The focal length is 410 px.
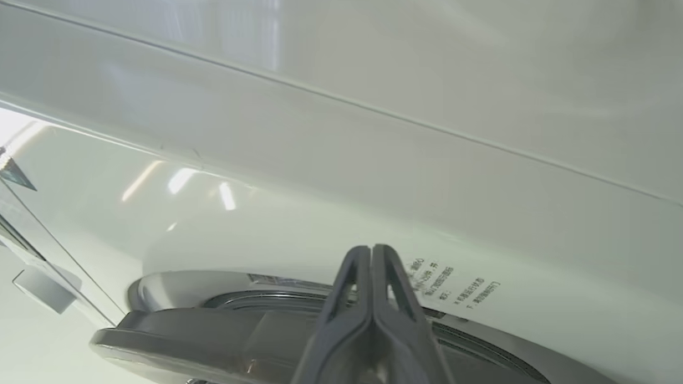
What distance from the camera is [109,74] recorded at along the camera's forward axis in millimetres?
163

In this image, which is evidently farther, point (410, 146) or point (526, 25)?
point (526, 25)

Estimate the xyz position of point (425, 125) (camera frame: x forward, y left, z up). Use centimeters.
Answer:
(15.6, -3.2, 2.5)

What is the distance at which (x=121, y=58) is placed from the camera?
0.547 ft

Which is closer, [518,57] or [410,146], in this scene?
[410,146]

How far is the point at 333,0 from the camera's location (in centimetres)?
18.7

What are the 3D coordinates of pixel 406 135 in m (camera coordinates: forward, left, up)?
(0.152, -0.024, 0.021)

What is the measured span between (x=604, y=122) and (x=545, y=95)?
0.087 feet

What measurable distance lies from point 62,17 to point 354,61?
127 mm

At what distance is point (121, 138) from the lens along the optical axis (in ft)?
0.497

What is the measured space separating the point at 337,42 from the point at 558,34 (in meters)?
0.108

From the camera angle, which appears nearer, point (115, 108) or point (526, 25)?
point (115, 108)

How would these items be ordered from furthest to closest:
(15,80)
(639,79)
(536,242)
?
(639,79), (15,80), (536,242)

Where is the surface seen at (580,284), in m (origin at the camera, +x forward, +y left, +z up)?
(0.135, -0.081, -0.031)

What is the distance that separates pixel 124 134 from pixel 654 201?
0.648 feet

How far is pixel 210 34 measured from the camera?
0.575 ft

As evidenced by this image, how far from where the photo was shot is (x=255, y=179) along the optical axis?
0.145m

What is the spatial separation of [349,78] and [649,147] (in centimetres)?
12.6

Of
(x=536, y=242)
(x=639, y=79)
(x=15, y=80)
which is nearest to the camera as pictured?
(x=536, y=242)

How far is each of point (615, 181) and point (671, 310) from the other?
49 mm

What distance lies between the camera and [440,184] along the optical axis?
0.144 m

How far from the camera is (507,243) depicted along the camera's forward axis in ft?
0.445

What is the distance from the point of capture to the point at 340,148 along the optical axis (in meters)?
0.148
